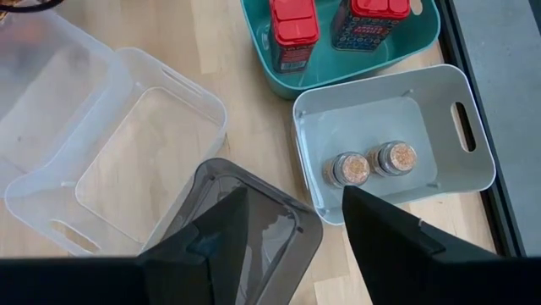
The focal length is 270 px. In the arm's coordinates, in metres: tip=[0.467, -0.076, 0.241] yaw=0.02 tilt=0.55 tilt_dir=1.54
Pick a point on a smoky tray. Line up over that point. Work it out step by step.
Smoky tray: at (279, 221)
Going straight down, the gripper lands at: (271, 203)
Error right in the picture ≈ 0.011 m
Error up in the picture ≈ -0.021 m
Picture right, in the arm's axes = (cos(yaw), sin(yaw)) = (cos(0.02), sin(0.02)) = (1.000, 0.020)
Picture up, in the arm's axes = (-sin(yaw), cos(yaw)) = (-0.020, 1.000)
Move = error right × picture right + error up × picture up = 0.011 × (1.000, 0.020) + (-0.021) × (-0.020, 1.000) = (0.011, -0.021) m
Target = tip + move = (0.467, -0.076) + (0.011, -0.021) = (0.478, -0.097) m
Length of the move = √(0.011² + (-0.021)²) = 0.024 m
Lined up before moving (within 0.02 m)? 0.024 ≥ 0.02, so no
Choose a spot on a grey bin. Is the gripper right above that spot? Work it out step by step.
Grey bin: at (447, 93)
Going straight down, the gripper lands at: (271, 203)
Error right in the picture ≈ 0.204 m
Error up in the picture ≈ 0.126 m
Picture right, in the arm's axes = (cos(yaw), sin(yaw)) = (cos(0.02), sin(0.02)) = (1.000, 0.020)
Picture up, in the arm's axes = (-sin(yaw), cos(yaw)) = (-0.020, 1.000)
Move = error right × picture right + error up × picture up = 0.204 × (1.000, 0.020) + 0.126 × (-0.020, 1.000) = (0.201, 0.130) m
Target = tip + move = (0.467, -0.076) + (0.201, 0.130) = (0.668, 0.054) m
Length of the move = √(0.201² + 0.130²) = 0.239 m
Lined up (within 0.02 m)? 0.239 ≥ 0.02, so no
